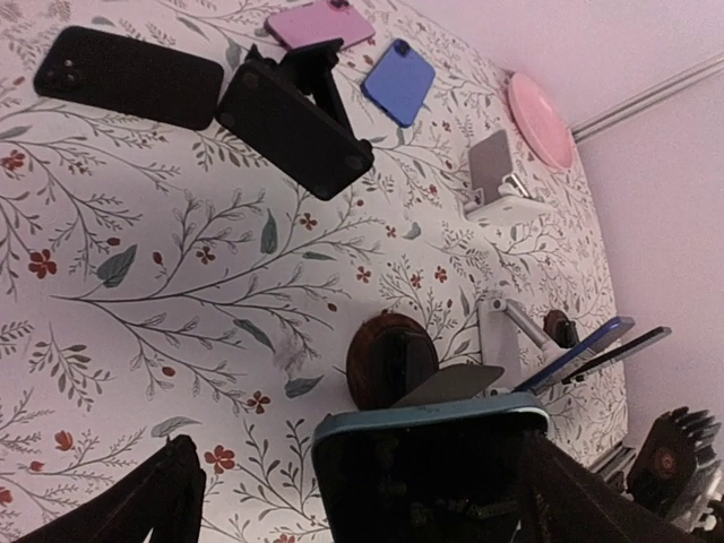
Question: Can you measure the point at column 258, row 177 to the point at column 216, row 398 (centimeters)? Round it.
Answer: As the crow flies, the point at column 258, row 177 to the point at column 216, row 398 is 16 cm.

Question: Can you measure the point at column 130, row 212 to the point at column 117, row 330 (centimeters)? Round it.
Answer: As the crow flies, the point at column 130, row 212 to the point at column 117, row 330 is 8 cm.

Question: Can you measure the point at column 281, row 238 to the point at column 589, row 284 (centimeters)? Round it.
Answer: As the crow flies, the point at column 281, row 238 to the point at column 589, row 284 is 57 cm.

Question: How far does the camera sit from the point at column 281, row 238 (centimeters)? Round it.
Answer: The estimated depth of the point at column 281, row 238 from the camera is 28 cm.

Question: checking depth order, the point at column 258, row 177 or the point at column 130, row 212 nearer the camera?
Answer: In the comparison between the point at column 258, row 177 and the point at column 130, row 212, the closer to the camera is the point at column 130, row 212.

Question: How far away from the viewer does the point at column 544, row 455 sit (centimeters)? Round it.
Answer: Seen from the camera, the point at column 544, row 455 lies at a depth of 8 cm.

